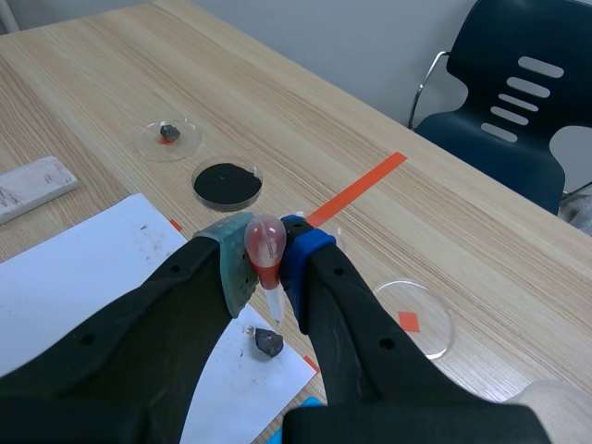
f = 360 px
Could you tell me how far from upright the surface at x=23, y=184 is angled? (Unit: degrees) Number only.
88
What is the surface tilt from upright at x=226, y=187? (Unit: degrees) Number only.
88
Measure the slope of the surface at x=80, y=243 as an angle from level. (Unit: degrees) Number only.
1
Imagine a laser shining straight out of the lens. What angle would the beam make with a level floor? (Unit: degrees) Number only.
52
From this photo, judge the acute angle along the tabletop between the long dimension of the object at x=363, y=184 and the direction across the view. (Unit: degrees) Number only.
45
